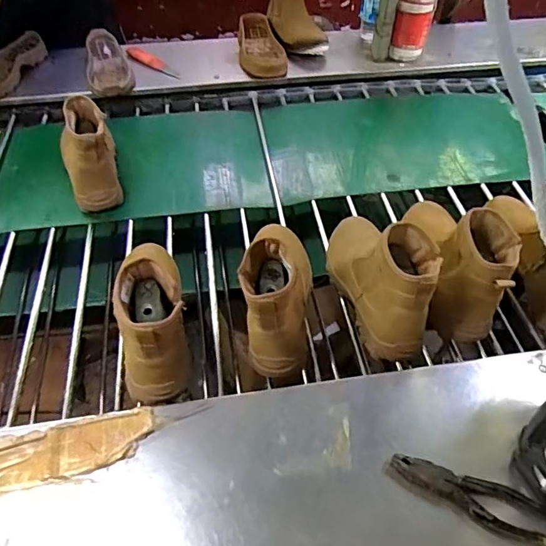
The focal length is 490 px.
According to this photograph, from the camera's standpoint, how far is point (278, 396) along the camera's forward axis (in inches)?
25.51

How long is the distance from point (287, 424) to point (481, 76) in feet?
3.87

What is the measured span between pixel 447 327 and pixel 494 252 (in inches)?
5.17

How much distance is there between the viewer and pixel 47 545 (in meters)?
0.54

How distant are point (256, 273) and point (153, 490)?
0.30 meters

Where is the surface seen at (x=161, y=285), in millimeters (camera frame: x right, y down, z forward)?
(-149, 16, 654)

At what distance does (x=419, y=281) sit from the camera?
0.61m

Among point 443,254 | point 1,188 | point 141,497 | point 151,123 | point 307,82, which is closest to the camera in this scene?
point 141,497

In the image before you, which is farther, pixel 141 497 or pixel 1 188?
pixel 1 188

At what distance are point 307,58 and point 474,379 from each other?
1020 mm

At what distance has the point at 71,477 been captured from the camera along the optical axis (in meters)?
0.59

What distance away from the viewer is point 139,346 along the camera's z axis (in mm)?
603

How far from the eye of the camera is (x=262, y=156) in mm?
1107

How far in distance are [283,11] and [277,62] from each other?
19.0cm

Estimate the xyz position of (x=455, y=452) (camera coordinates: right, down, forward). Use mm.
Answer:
(234, 230, 626)

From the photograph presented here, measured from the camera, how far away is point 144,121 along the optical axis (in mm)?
1178

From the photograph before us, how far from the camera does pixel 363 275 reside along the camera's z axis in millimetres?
734

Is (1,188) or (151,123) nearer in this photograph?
(1,188)

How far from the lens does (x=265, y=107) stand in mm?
1266

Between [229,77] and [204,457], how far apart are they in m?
1.03

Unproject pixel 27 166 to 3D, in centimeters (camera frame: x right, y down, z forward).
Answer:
(-55.2, -24.0, 109.9)

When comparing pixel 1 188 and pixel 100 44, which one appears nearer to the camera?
pixel 1 188

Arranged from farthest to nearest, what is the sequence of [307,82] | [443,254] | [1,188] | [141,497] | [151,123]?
[307,82], [151,123], [1,188], [443,254], [141,497]
